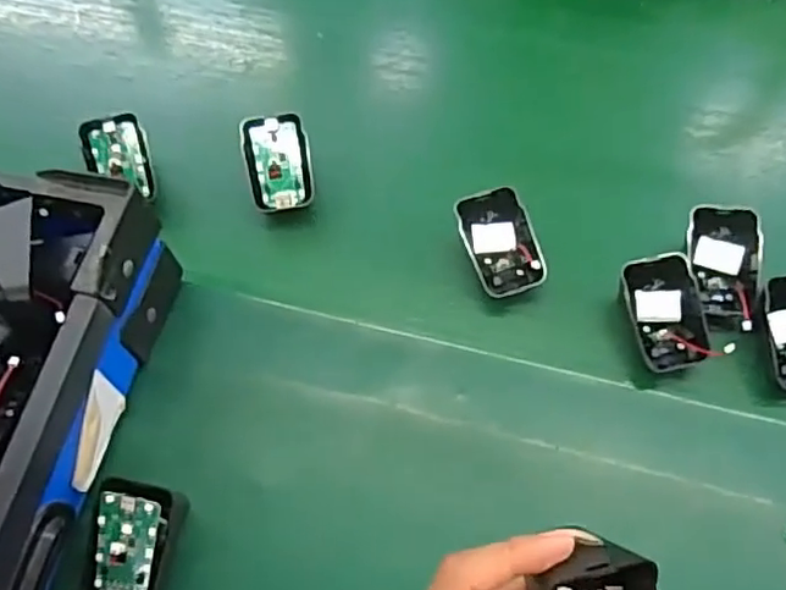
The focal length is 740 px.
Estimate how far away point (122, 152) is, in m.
0.51
